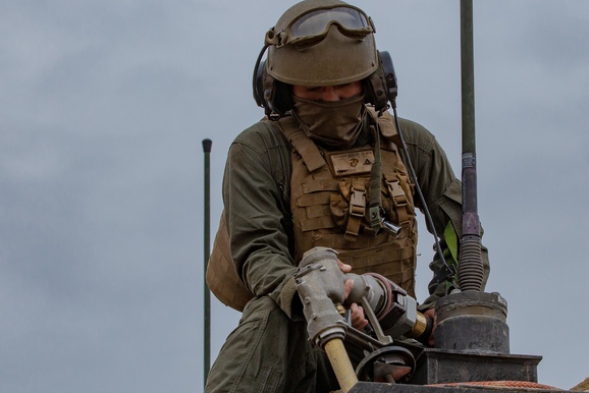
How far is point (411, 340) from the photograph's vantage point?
17.8ft

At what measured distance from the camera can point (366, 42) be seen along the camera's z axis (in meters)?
5.99

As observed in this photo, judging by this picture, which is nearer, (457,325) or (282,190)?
(457,325)

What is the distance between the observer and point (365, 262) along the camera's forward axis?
6.08 meters

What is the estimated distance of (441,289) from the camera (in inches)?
238

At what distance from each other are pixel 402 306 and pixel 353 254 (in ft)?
2.01

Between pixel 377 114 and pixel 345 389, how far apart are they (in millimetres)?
1920

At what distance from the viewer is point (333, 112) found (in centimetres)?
597

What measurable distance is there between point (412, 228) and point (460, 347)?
1267mm

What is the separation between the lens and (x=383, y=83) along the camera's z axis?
20.0ft

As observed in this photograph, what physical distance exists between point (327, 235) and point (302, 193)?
190mm

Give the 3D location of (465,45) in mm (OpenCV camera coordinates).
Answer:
(656, -581, 5981)

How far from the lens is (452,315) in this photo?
5056mm

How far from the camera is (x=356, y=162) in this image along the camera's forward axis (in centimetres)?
597

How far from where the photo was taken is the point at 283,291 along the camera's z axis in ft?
17.3

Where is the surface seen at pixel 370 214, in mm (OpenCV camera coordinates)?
(291, 68, 5960)

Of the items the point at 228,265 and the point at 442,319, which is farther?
the point at 228,265

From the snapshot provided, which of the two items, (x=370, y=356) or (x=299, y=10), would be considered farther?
(x=299, y=10)

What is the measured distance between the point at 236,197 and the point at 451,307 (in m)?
1.18

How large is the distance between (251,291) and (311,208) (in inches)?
16.0

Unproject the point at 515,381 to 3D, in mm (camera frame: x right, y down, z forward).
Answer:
(644, 539, 4508)
